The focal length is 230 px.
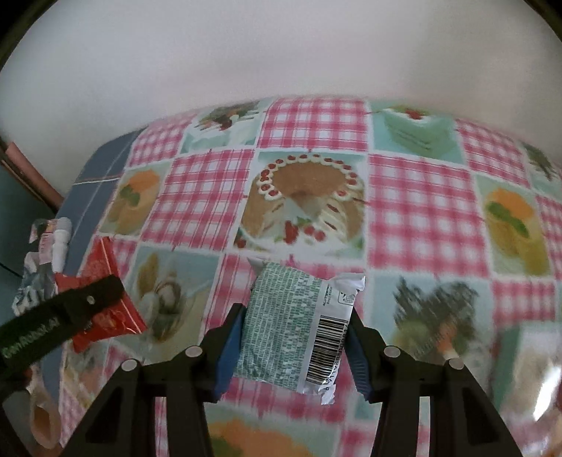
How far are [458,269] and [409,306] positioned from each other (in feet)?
0.187

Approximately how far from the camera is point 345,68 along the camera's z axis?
0.240 m

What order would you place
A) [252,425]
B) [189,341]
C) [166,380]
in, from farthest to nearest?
[189,341], [252,425], [166,380]

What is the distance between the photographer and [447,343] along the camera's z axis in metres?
0.120

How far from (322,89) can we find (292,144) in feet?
0.403

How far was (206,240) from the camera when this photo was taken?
0.207 metres

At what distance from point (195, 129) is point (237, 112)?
2.49 inches

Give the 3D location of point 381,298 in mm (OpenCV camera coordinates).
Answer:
(74, 51, 150)

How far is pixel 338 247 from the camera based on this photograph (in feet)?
0.580

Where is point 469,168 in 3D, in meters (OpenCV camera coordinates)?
(0.206, -0.072, 0.181)

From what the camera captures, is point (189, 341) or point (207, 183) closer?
point (189, 341)

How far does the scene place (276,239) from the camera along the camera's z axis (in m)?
0.192

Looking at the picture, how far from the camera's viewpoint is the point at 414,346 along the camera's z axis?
0.415ft

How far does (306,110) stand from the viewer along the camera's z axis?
0.249 metres

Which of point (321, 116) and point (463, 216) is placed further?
point (321, 116)

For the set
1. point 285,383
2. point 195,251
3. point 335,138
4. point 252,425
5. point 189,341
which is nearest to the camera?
point 285,383

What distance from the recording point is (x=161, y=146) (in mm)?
294

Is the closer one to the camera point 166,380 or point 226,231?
point 166,380

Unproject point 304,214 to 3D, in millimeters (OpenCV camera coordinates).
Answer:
(21, -12, 198)

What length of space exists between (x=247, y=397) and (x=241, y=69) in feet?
1.276

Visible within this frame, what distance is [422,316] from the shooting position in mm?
135

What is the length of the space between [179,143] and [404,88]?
0.318 m

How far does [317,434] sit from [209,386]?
0.385ft
